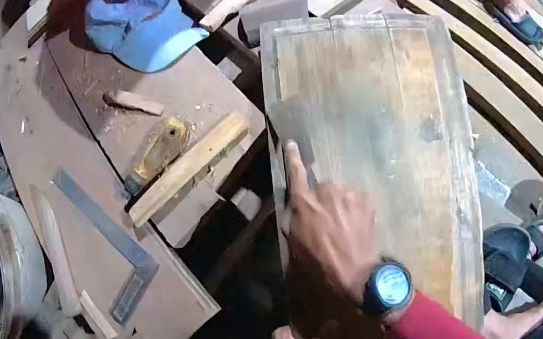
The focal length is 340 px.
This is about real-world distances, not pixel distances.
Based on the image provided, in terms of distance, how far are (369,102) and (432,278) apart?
24.7cm

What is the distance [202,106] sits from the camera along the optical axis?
474mm

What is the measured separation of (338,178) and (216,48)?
0.992ft

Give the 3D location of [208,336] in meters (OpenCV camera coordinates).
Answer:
(-0.209, 0.507, 0.947)

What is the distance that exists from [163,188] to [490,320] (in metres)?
0.574

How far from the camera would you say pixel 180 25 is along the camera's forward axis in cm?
51.4

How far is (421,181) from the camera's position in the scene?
0.404 m

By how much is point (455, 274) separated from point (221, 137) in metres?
0.361

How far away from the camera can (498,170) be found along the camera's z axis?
3.656 feet

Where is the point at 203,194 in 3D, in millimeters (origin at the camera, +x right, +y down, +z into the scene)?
(-90, 32, 444)

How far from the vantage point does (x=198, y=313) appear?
0.415 m

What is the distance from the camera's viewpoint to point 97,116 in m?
0.501

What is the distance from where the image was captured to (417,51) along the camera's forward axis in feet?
1.367

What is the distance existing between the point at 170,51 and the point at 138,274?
0.335 m

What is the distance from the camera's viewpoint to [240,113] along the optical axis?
446mm

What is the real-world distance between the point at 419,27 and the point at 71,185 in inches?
22.71

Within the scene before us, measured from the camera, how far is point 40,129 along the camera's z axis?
0.525 metres

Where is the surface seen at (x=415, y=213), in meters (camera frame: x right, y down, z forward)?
(0.183, 0.055, 0.403)
